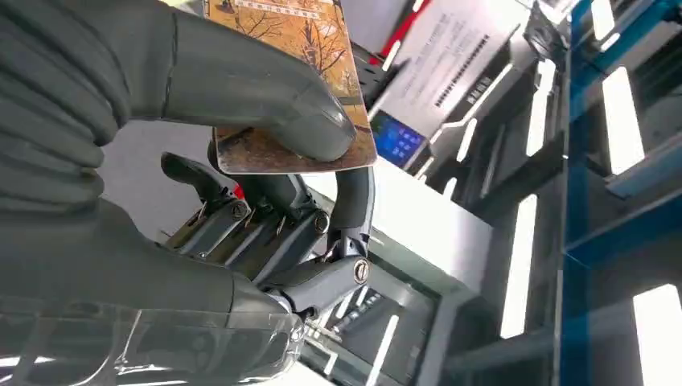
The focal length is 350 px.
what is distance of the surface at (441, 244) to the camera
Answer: Approximately 3.29 m
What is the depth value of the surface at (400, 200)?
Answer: Approximately 3.54 m
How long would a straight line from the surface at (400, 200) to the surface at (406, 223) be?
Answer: Approximately 0.26 m
